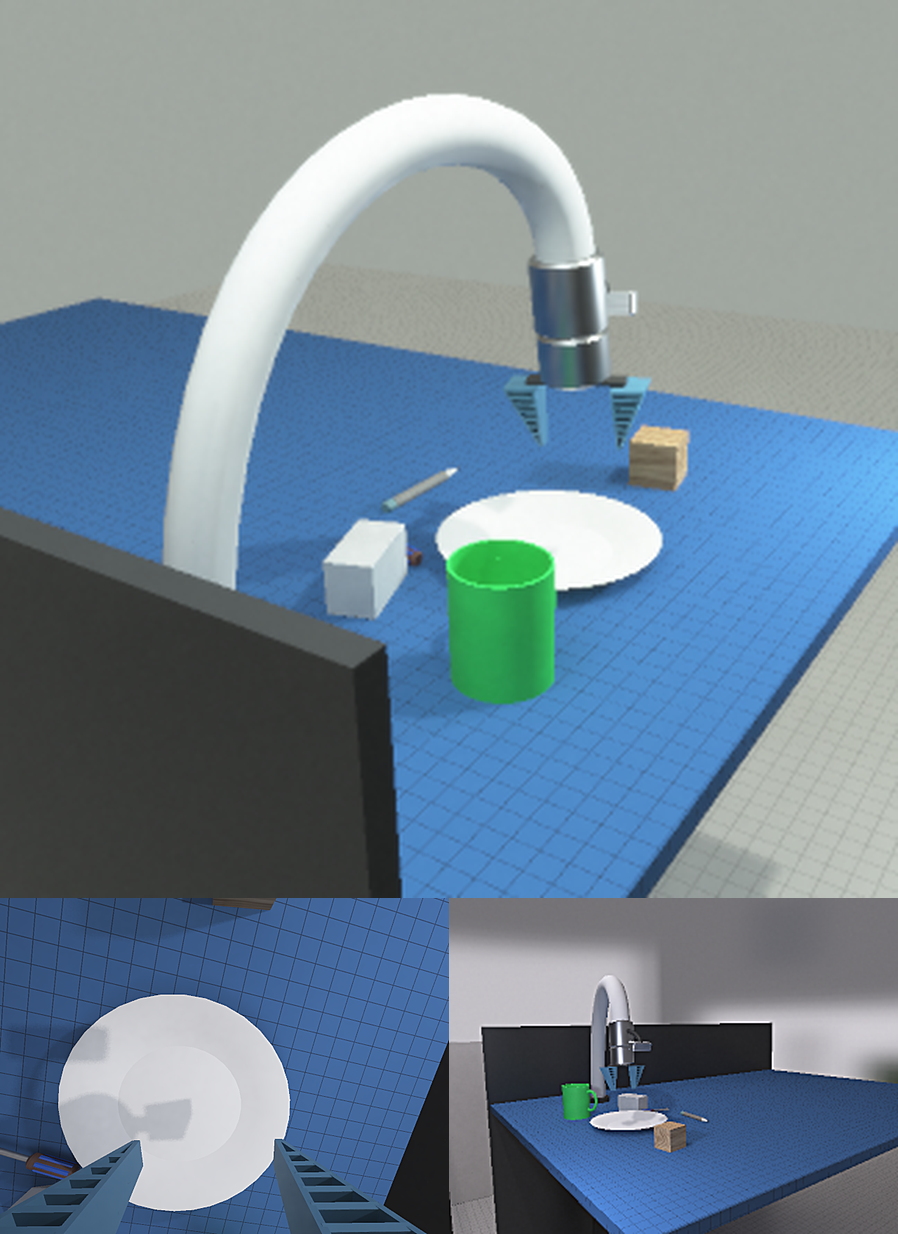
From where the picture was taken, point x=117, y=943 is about 213 millimetres away.
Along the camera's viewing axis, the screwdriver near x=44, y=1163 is 232 millimetres out.
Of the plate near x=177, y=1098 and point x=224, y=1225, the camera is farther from point x=224, y=1225.
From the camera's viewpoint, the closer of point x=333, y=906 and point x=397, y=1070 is point x=333, y=906.
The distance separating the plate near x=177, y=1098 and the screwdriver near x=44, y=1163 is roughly 155 millimetres.
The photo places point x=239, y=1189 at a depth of 247 millimetres.
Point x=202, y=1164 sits 255 millimetres from the camera.
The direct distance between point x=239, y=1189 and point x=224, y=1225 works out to 74 millimetres.
